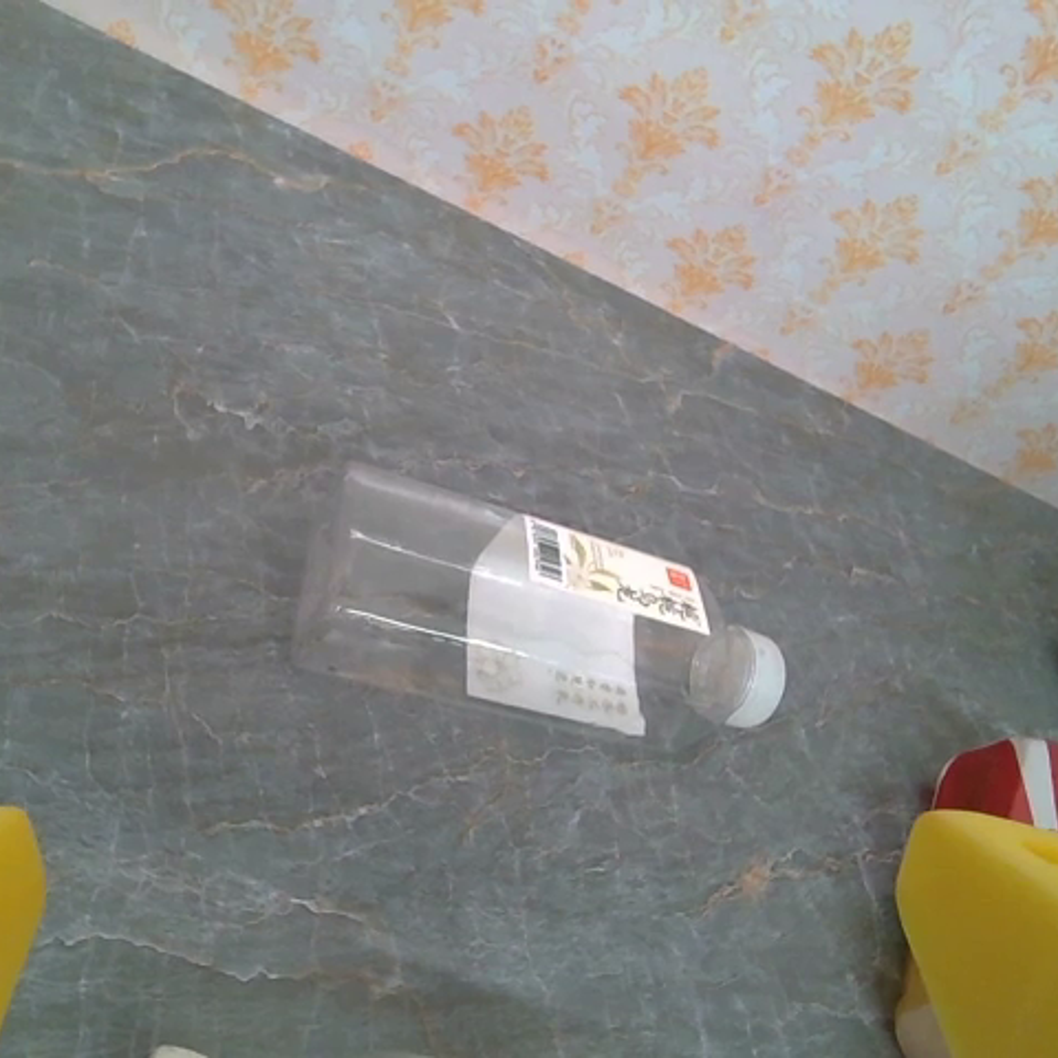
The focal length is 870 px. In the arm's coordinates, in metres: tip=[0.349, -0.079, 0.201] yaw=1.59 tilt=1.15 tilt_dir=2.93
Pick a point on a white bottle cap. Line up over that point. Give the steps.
White bottle cap: at (761, 699)
Spot straight below the gripper: (157, 1042)
Offset right in the image ≈ 0.201 m
Offset up in the image ≈ 0.125 m
Image right, in the arm's axes = (cos(yaw), sin(yaw)) = (cos(1.59), sin(1.59)) = (-0.019, 1.000)
Image up, in the arm's axes = (-sin(yaw), cos(yaw)) = (-1.000, -0.019)
Move = offset right × image right + offset up × image up = 0.201 × (-0.019, 1.000) + 0.125 × (-1.000, -0.019) = (-0.129, 0.199) m
Goal = tip + move = (0.349, -0.079) + (-0.129, 0.199) = (0.220, 0.120) m
Distance to move = √((-0.129)² + 0.199²) = 0.237 m
Already lined up (within 0.02 m)? 0.237 ≥ 0.02, so no
